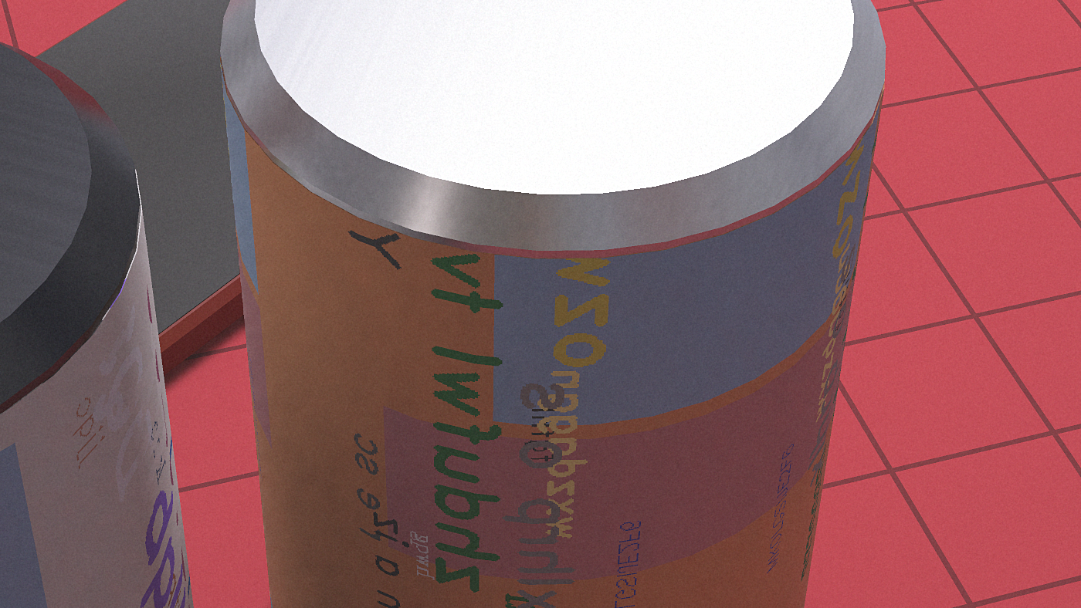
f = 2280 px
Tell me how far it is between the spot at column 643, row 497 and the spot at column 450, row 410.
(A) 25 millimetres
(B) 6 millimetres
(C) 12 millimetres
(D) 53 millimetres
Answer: A
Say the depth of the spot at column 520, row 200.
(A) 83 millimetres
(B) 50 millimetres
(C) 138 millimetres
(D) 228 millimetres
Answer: D
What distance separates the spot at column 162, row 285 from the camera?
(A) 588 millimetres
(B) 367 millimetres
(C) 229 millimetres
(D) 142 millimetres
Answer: B
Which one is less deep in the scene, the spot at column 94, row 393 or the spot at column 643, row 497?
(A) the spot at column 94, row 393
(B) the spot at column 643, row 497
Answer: A
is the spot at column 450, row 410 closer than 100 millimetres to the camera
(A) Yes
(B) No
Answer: B
